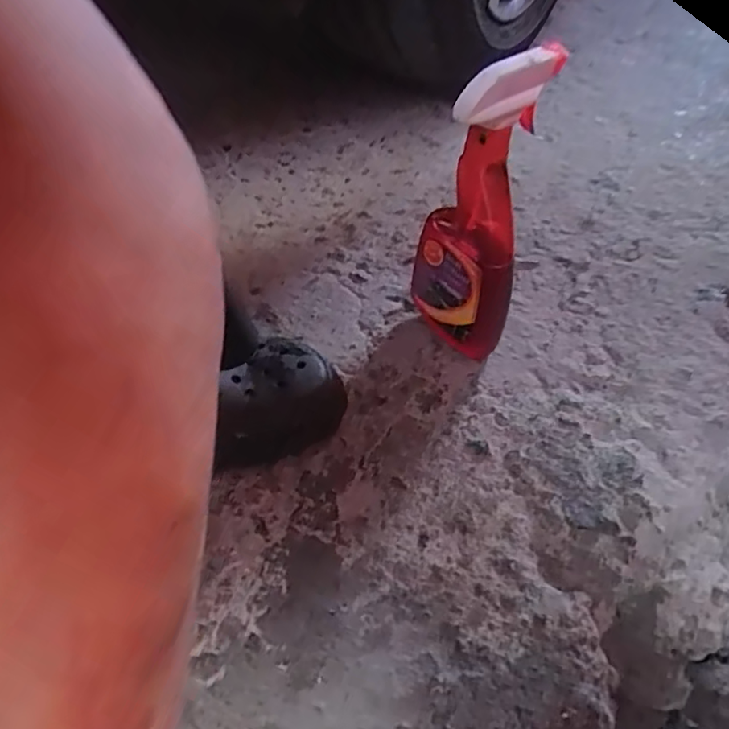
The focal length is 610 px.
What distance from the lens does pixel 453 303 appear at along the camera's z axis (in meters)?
0.511

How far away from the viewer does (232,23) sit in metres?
0.780

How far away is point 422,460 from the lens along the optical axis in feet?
1.596

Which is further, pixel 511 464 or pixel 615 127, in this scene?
pixel 615 127

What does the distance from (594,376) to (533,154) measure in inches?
13.48

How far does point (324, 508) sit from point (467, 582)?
118 mm

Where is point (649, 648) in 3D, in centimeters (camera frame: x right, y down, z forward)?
(21.7, 21.6, 46.3)

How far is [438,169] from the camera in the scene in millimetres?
761

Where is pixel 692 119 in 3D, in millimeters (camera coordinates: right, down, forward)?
(411, -307, 763)

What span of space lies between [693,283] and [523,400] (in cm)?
22.9

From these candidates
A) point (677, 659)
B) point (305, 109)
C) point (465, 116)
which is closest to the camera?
point (465, 116)

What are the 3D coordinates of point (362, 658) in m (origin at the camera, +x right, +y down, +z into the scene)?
(-0.001, 0.196, 0.407)

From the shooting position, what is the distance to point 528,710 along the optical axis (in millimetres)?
386

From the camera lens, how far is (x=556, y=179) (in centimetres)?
70.9

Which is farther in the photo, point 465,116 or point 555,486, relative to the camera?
point 555,486

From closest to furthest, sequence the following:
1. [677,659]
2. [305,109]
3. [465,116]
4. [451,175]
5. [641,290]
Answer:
[465,116]
[677,659]
[641,290]
[451,175]
[305,109]

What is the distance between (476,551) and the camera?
44.4cm

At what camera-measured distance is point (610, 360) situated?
54.5 centimetres

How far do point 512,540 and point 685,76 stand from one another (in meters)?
0.675

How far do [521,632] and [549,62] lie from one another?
1.218ft

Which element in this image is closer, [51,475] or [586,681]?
[51,475]

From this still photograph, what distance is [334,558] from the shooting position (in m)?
0.444

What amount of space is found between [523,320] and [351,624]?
0.314m
